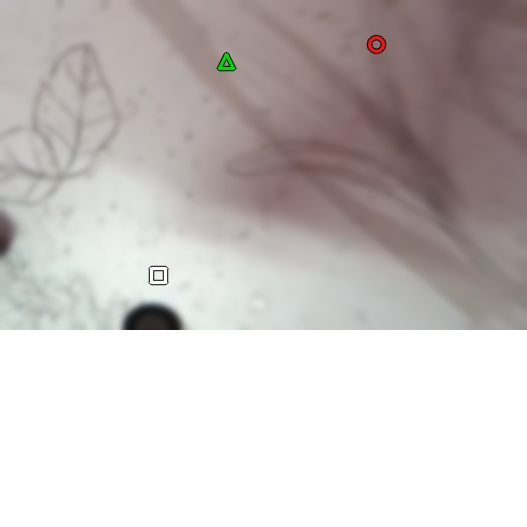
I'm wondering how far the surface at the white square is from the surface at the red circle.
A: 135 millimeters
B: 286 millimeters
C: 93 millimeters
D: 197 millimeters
C
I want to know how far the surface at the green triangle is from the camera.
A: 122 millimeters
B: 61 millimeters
A
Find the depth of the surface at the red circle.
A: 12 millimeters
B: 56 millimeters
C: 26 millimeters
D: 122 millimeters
D
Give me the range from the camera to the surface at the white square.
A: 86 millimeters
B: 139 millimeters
B
